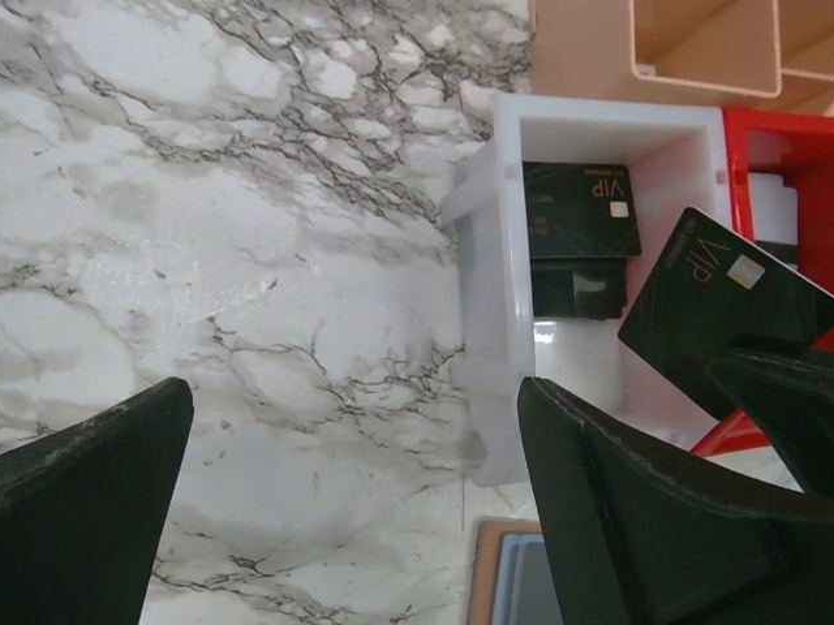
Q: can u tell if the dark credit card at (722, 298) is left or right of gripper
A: Right.
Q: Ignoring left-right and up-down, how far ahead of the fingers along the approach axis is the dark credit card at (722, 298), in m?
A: Around 0.046 metres.
